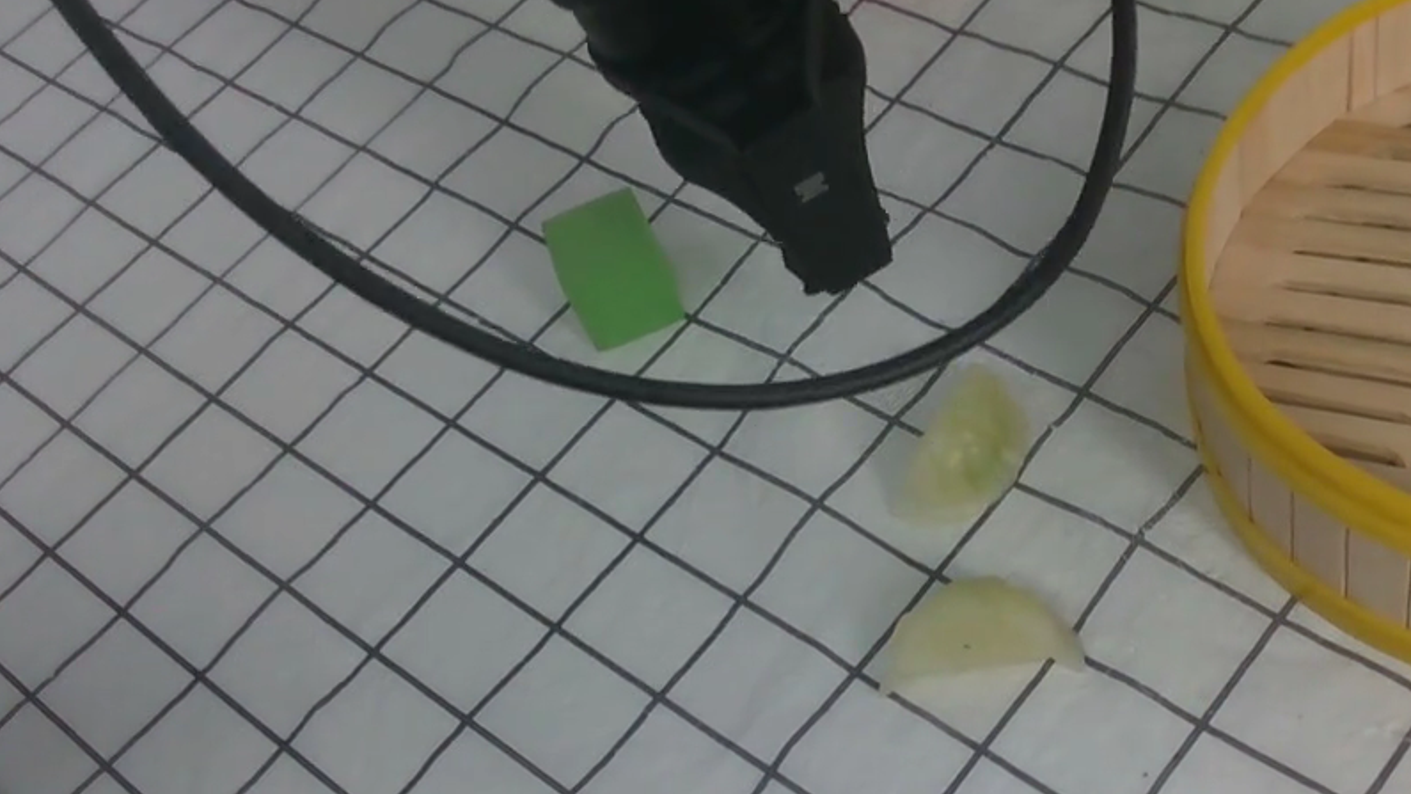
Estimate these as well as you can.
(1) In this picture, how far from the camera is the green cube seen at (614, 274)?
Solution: 56.1cm
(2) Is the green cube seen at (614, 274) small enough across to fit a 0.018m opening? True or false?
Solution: false
